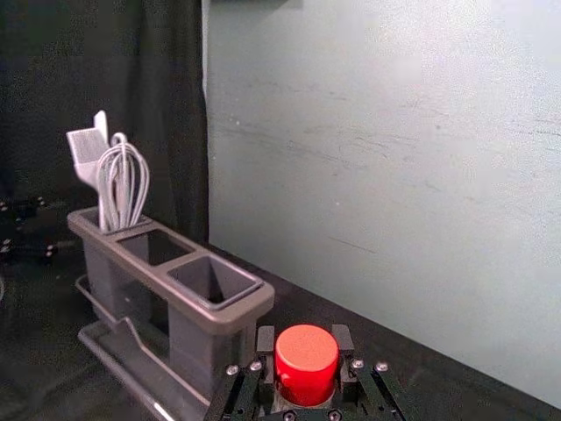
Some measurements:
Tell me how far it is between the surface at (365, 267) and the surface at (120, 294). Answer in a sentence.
A straight line from the surface at (365, 267) to the surface at (120, 294) would be 60.5 cm long.

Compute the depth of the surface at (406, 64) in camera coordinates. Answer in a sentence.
Relative to the camera, the surface at (406, 64) sits at a depth of 65.5 cm.

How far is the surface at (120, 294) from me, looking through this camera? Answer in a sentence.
The camera depth at the surface at (120, 294) is 35.1 cm.

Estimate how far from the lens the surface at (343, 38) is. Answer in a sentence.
Measured from the camera, the surface at (343, 38) is 71.0 cm away.

